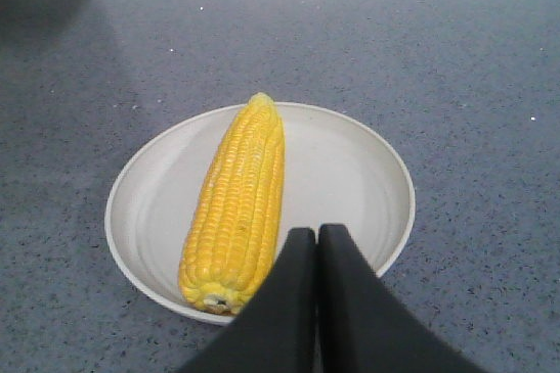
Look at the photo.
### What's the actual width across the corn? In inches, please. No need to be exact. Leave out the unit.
2

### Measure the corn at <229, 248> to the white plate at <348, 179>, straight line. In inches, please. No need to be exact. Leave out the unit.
5

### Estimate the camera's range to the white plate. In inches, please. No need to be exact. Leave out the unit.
15

